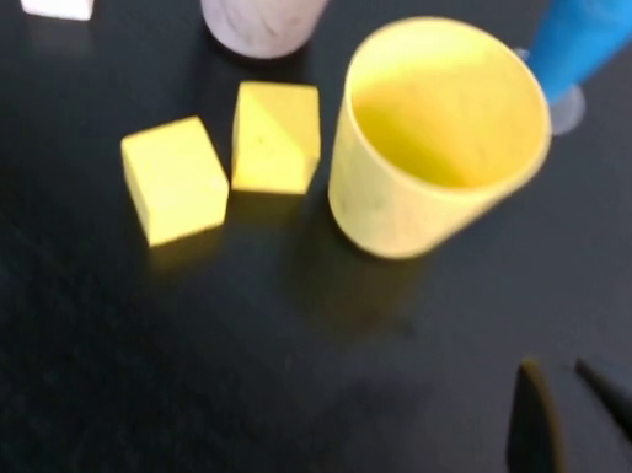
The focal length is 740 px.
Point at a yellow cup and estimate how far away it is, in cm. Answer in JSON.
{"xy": [443, 134], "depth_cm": 36.6}
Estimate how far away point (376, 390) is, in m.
0.33
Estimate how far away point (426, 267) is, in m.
0.36
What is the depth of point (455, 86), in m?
0.34
